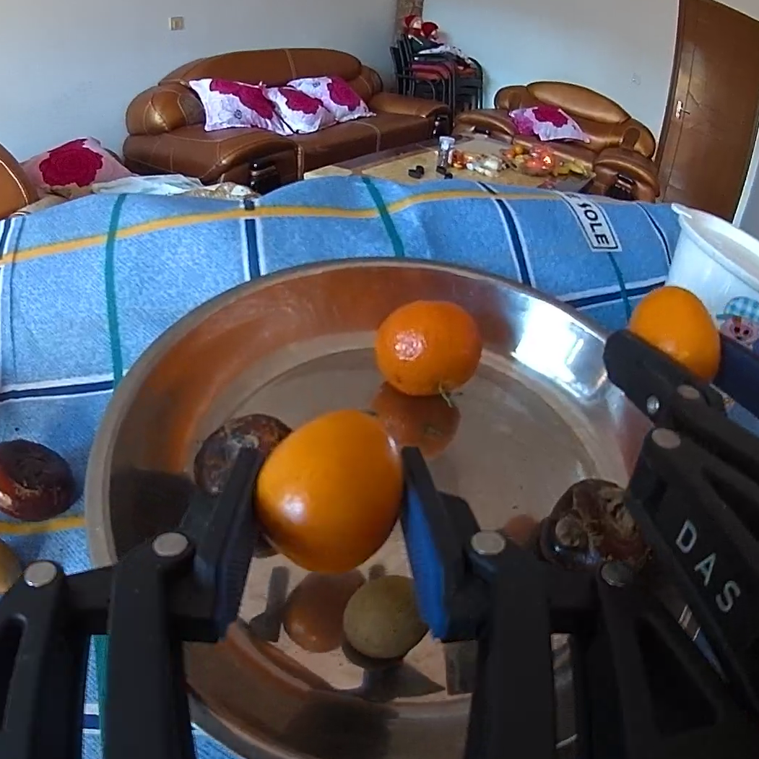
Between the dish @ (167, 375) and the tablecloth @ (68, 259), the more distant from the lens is the tablecloth.
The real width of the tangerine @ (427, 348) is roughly five centimetres.
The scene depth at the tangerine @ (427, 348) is eighteen centimetres.
